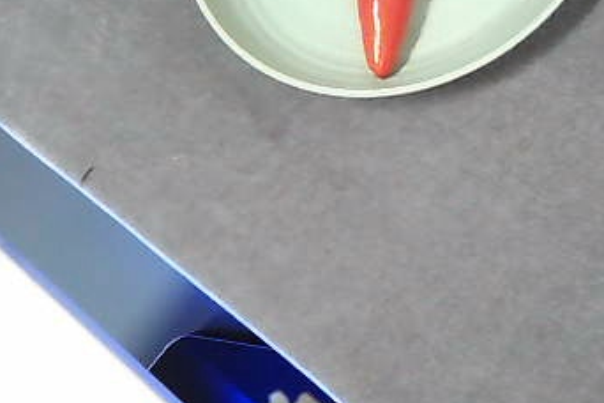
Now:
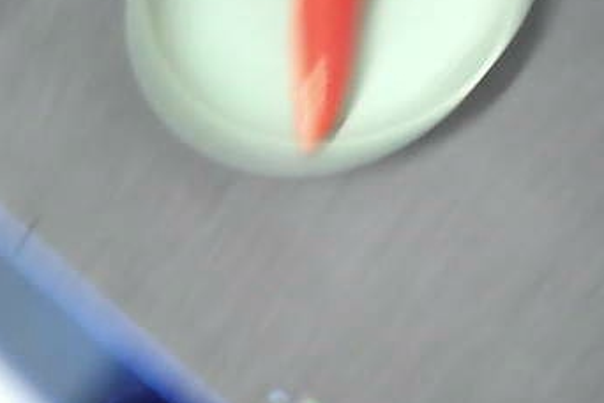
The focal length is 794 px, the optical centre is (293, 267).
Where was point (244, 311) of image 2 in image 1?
[313, 250]
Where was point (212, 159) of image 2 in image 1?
[278, 90]
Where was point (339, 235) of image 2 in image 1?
[413, 170]
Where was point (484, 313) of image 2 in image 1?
[570, 252]
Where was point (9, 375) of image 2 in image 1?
[77, 314]
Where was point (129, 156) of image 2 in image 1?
[191, 88]
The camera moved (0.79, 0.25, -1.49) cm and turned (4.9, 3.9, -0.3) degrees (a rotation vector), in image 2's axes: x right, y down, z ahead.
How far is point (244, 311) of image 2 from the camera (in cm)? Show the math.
Match in image 1: (313, 250)
Lens distortion: small
Without the rotation = (313, 250) rotated by (-4.9, -3.9, 0.3) degrees = (259, 318)
Shift in x = 259 - 244 = 15 px
Pixels from centre = 259 - 293 = -34 px
Depth = (focal length * move right - pixels from centre * move ahead) / shift = (794 * 0.79 - (-34) * (-1.49)) / 15 = (627.26 - 50.66) / 15 = 576.6 / 15 = 38.4 cm
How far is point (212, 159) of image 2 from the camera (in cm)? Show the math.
Match in image 1: (278, 90)
Lens distortion: small
Without the rotation = (278, 90) rotated by (-4.9, -3.9, 0.3) degrees = (225, 159)
Shift in x = 225 - 212 = 13 px
Pixels from centre = 225 - 293 = -68 px
Depth = (focal length * move right - pixels from centre * move ahead) / shift = (794 * 0.79 - (-68) * (-1.49)) / 13 = (627.26 - 101.32) / 13 = 525.94 / 13 = 40.5 cm
